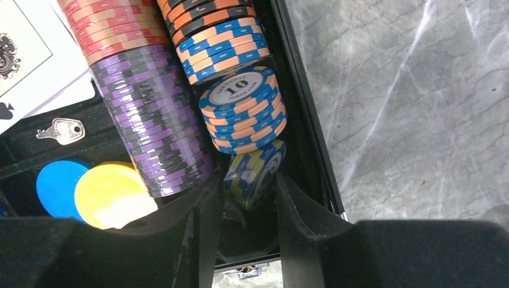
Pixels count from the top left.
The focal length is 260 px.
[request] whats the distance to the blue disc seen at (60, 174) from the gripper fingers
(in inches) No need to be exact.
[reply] about 5 inches
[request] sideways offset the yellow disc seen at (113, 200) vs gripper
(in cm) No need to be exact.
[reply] left by 8 centimeters
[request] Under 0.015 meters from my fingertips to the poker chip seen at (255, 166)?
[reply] no
